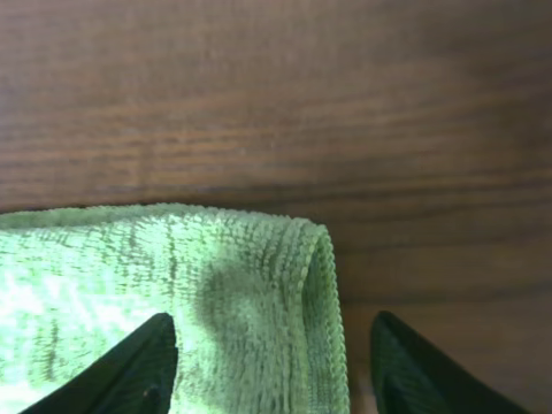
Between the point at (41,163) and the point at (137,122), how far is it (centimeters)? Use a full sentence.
The straight-line distance between the point at (137,122) and the point at (41,163) is 4.5 cm.
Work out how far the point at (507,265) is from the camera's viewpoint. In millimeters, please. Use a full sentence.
From the viewpoint of this photo, the point at (507,265) is 117 mm away.
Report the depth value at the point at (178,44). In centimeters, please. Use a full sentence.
From the viewpoint of this photo, the point at (178,44) is 15.2 cm away.
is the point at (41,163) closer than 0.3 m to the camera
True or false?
True
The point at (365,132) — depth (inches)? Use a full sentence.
The point at (365,132) sits 5.2 in from the camera.
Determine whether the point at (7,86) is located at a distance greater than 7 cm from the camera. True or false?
True
